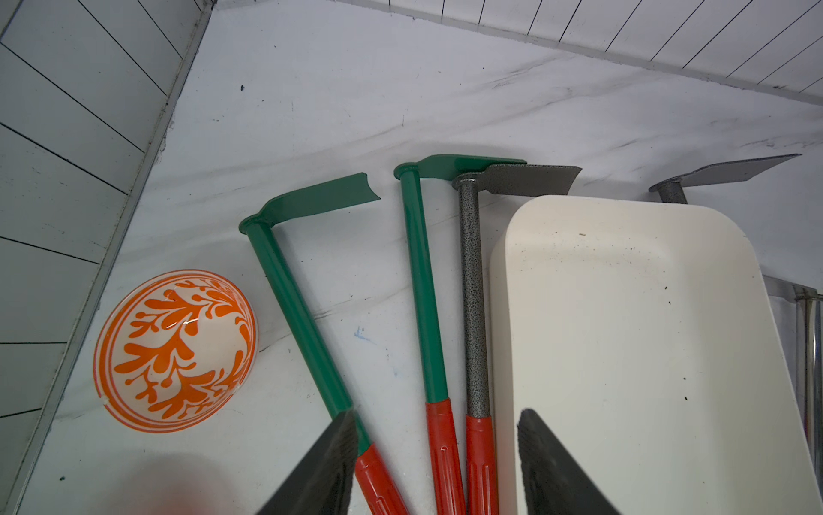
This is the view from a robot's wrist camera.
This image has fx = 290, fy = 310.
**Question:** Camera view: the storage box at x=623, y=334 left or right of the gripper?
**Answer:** Easy: right.

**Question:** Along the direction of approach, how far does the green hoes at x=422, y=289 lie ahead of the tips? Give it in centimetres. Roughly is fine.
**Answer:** 18 cm more.

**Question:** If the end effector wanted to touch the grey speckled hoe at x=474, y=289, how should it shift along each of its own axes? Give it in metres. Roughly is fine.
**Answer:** It's 0.05 m right, 0.07 m down and 0.19 m forward in the gripper's frame.

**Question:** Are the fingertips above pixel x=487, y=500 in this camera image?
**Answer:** Yes.

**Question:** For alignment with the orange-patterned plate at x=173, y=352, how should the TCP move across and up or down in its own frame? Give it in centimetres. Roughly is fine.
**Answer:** Move 22 cm left and 9 cm down.

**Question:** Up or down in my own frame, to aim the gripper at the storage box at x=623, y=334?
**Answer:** In the end effector's frame, pointing straight at the storage box at x=623, y=334 requires the gripper to move down.

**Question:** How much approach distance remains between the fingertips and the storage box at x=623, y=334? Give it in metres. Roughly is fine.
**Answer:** Estimated 0.19 m.

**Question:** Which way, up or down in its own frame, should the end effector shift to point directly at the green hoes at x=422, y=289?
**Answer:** In the tool frame, pointing straight at the green hoes at x=422, y=289 requires the gripper to move down.

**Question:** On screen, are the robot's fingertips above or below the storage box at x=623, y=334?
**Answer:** In the 2D image, the robot's fingertips are below the storage box at x=623, y=334.

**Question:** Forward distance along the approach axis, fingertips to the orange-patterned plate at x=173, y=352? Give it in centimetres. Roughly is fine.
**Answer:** About 13 cm along the axis.

